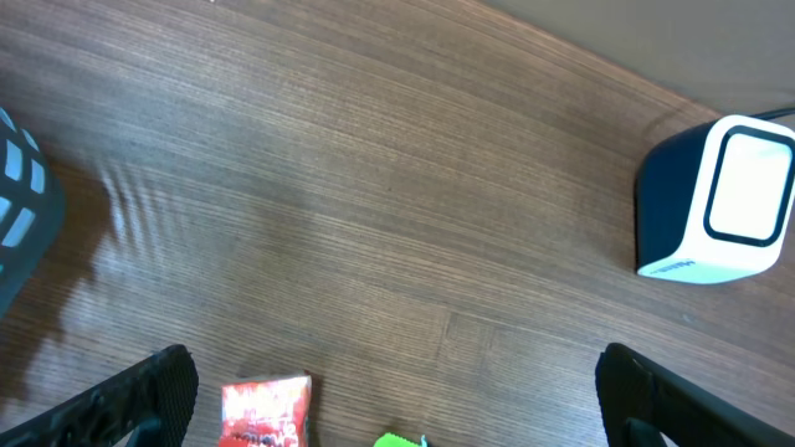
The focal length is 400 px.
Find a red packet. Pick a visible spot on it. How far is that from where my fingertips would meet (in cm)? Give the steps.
Where the fingertips would meet: pixel (394, 366), depth ~ 9.5 cm
Red packet: pixel (266, 405), depth ~ 23.5 cm
Ahead = object depth - fingertip depth = 23.5 - 9.5 = 14.0 cm
Right of the fingertips ~ -7.6 cm
Down from the fingertips ~ 7.3 cm
Straight-line distance = sqrt(ahead**2 + right**2 + down**2) = sqrt(14.0**2 + (-7.6)**2 + 7.3**2) = 17.5 cm
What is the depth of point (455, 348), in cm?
30.0
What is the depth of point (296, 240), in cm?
29.3
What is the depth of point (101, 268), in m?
0.26
